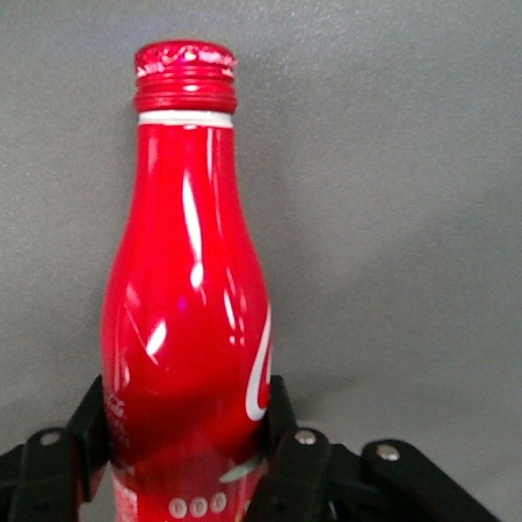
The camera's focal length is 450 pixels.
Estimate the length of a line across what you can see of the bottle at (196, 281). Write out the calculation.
Actual size ≈ 4.2 cm
Endpoints: (109, 281), (263, 281)
Apparent size = 263 − 109 = 154 px
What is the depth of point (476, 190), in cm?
15.5
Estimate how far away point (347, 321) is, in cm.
16.1
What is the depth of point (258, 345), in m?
0.120
